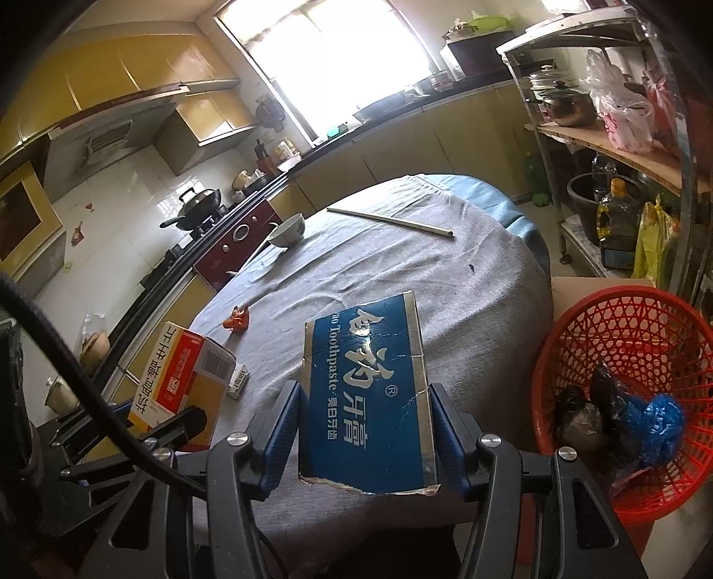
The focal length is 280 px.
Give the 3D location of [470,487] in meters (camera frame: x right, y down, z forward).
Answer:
(0.031, 0.049, 0.062)

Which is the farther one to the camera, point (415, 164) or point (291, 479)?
point (415, 164)

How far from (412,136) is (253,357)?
4.444 ft

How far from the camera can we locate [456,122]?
3.594 ft

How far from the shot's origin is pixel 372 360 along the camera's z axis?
11.3cm

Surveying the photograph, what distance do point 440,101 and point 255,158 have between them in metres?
1.482

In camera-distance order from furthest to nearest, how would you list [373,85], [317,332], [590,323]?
1. [373,85]
2. [590,323]
3. [317,332]

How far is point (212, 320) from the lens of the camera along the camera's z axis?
654 mm

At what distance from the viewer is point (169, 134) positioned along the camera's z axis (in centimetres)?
108.1

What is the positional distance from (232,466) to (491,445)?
77mm

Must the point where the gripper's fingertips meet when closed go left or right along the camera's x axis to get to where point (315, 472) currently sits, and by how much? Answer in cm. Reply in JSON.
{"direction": "left", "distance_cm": 1.8}

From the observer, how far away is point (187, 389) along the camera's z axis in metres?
0.142

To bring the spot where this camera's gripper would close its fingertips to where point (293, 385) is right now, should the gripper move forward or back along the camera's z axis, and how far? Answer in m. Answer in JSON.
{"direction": "back", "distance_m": 0.018}

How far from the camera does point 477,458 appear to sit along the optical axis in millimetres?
70

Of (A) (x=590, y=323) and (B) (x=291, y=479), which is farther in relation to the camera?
(A) (x=590, y=323)

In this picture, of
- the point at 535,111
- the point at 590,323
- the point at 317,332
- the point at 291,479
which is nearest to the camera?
the point at 317,332

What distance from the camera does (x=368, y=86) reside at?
1473mm

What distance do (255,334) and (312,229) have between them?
1.267ft

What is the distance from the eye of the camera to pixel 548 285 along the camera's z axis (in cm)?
22.5

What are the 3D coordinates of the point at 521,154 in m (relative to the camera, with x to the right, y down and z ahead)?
(0.868, -0.861, 1.109)

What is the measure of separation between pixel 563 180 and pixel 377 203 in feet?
2.765

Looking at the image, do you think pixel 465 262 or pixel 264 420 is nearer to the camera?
pixel 264 420

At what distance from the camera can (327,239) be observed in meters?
0.584

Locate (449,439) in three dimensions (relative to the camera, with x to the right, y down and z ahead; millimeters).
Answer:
(29, 41, 80)

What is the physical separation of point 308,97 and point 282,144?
0.465 metres

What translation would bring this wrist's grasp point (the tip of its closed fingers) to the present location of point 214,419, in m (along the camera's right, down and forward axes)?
(-0.104, 0.037, 0.033)

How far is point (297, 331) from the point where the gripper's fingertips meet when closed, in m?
0.258
